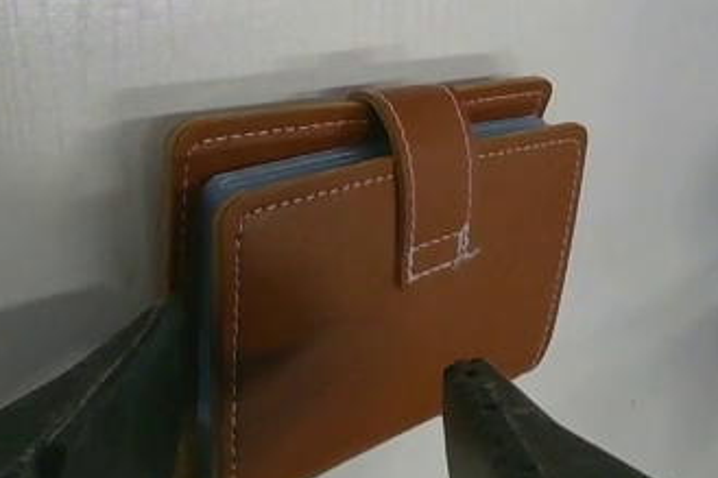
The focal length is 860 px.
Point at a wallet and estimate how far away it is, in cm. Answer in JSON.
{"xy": [372, 239], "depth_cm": 16.0}
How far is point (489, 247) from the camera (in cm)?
18.8
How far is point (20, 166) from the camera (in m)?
0.136
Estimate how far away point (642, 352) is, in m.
0.299
